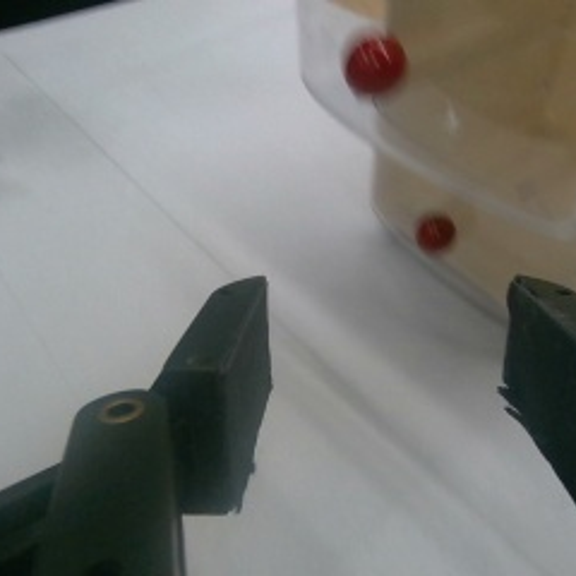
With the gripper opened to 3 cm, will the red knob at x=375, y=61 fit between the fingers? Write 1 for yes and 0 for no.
1
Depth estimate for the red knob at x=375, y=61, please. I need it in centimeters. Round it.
14 cm
